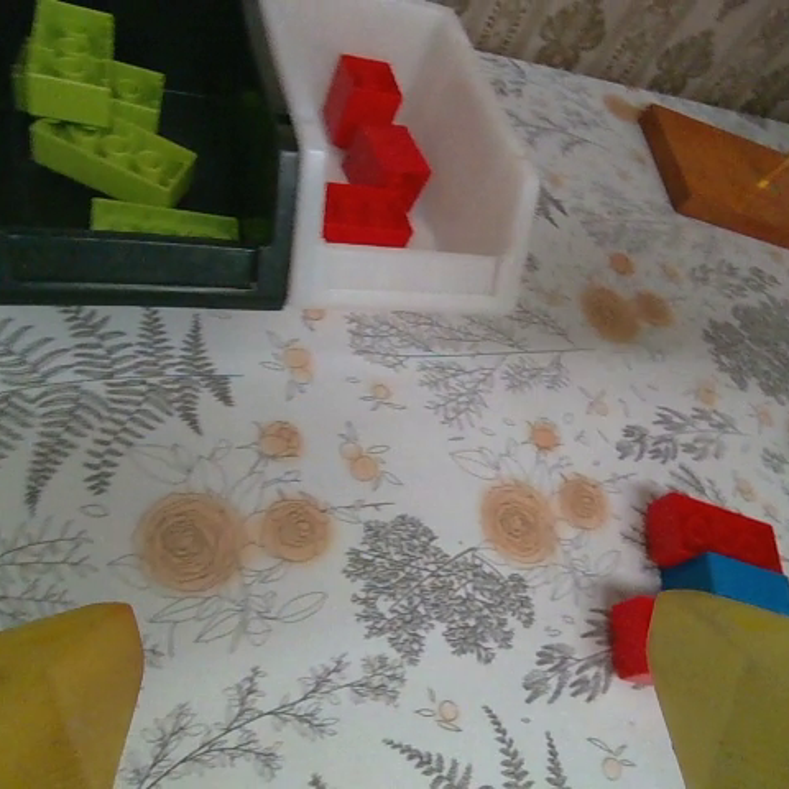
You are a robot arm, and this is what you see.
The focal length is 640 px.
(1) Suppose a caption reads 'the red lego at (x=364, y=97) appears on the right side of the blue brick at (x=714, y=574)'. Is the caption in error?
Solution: Yes
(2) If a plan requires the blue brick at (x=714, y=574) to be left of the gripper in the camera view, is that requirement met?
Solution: No
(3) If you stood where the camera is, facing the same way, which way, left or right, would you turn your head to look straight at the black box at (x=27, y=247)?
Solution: Left
